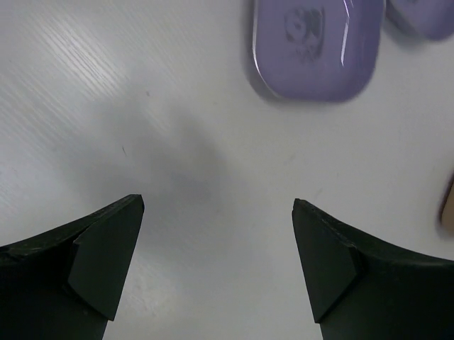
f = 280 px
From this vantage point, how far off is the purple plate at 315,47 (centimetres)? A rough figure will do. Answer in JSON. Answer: {"answer_cm": 30}
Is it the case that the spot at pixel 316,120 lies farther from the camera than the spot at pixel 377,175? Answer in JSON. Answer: {"answer": false}
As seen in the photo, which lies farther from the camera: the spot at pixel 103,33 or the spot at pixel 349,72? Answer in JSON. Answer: {"answer": "spot at pixel 349,72"}
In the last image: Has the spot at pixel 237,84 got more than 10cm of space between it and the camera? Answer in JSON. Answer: {"answer": true}
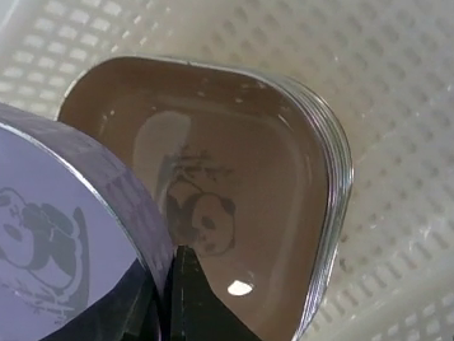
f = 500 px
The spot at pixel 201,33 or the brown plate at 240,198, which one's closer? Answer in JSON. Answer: {"answer": "brown plate at 240,198"}
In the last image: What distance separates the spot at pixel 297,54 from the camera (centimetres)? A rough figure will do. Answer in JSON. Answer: {"answer_cm": 27}
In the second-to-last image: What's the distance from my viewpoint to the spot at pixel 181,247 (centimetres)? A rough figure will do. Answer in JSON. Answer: {"answer_cm": 30}
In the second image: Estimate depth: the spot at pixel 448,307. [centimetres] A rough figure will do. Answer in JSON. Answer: {"answer_cm": 26}
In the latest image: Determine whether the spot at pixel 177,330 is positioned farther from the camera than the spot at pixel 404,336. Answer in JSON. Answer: {"answer": false}
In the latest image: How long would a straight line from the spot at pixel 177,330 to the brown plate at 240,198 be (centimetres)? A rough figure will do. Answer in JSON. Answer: {"answer_cm": 17}
